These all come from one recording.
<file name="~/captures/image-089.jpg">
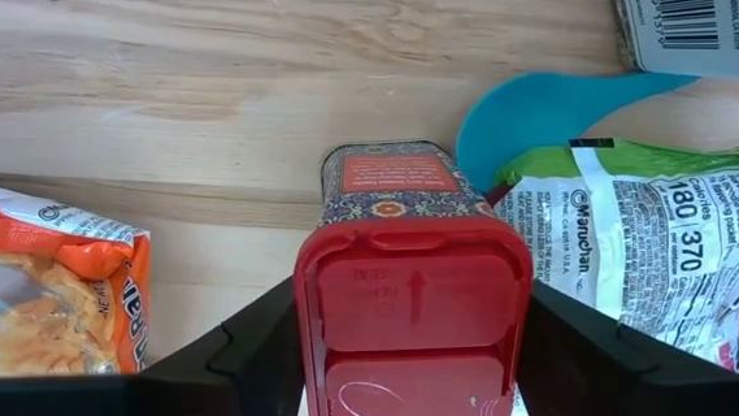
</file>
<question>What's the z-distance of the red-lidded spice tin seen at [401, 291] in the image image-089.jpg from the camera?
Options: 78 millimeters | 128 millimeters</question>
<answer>78 millimeters</answer>
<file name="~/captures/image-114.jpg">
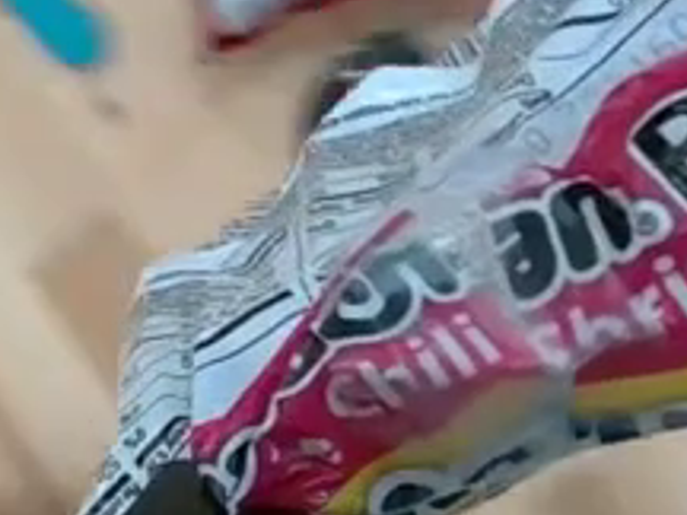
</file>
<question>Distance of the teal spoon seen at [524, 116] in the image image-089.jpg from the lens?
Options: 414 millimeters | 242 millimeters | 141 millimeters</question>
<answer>141 millimeters</answer>
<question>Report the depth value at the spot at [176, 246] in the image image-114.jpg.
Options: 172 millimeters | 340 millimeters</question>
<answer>340 millimeters</answer>
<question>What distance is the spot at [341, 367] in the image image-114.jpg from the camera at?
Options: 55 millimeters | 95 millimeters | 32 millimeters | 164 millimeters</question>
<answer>95 millimeters</answer>
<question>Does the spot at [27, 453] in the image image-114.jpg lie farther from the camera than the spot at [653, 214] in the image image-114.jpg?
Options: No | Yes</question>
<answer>Yes</answer>
